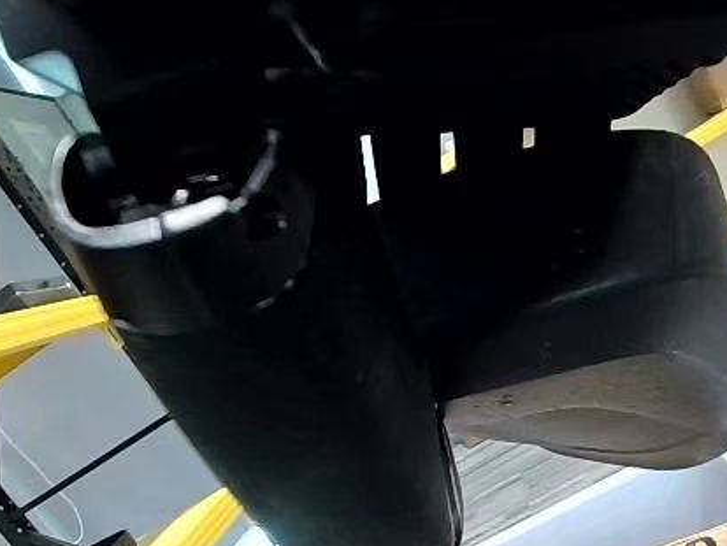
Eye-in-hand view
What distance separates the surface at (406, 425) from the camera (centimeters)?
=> approx. 8.2 cm
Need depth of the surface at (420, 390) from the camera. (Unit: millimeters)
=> approx. 84 mm
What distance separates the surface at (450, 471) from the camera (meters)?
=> approx. 0.092 m
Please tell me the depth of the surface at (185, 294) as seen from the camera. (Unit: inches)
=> approx. 2.6 in
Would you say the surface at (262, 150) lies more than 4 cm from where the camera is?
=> yes
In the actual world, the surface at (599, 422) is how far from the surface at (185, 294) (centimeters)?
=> approx. 7.5 cm
